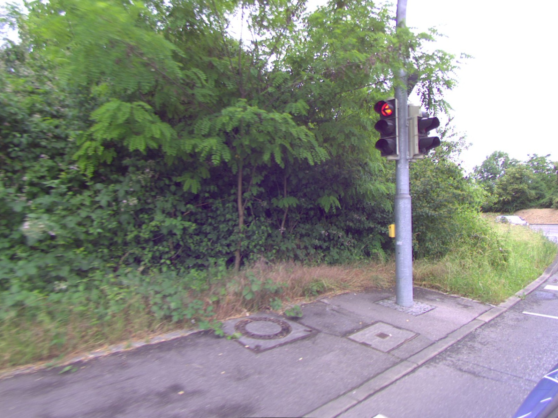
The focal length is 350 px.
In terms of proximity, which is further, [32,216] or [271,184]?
[271,184]

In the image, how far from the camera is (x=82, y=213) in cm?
457

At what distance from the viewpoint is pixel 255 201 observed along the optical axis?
20.4 ft

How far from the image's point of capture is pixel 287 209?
6.82 metres

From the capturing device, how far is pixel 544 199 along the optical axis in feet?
155

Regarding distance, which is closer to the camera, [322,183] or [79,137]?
[79,137]

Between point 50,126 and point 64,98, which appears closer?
point 64,98

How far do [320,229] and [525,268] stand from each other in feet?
16.1

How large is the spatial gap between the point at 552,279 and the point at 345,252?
481 centimetres

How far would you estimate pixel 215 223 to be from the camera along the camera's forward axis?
6012 millimetres

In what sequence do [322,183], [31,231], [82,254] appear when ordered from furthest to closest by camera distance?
1. [322,183]
2. [82,254]
3. [31,231]

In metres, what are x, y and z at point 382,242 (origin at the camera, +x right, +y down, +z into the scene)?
(2.25, 0.70, 7.57)

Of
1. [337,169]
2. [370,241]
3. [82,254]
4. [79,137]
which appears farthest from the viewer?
[370,241]

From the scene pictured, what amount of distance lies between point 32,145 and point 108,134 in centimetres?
127

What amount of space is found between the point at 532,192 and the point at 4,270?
192ft

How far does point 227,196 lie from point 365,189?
2773 millimetres

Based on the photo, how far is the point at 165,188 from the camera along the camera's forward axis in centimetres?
550

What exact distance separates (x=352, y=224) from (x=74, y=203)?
5255 mm

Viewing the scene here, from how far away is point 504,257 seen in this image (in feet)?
26.8

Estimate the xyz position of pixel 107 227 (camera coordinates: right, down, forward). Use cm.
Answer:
(-242, 25, 487)

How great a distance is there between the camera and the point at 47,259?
181 inches

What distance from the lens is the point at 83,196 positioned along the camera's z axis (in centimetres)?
471

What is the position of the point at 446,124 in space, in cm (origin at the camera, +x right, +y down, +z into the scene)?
(511, -247, 1057)
